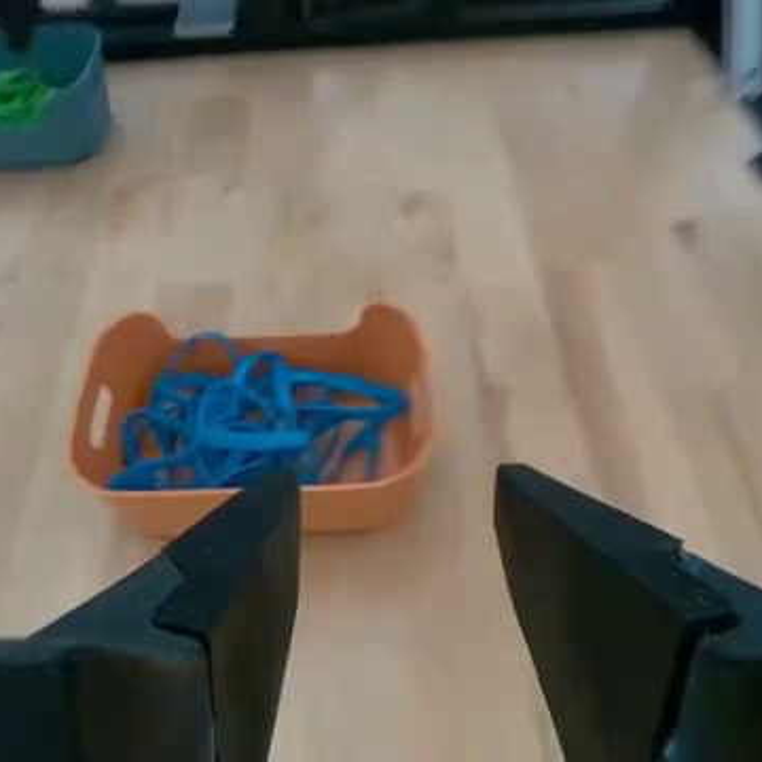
Q1. What's the distance from the claw tips to the orange basket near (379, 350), in cm? No need to be exact.
A1. 24

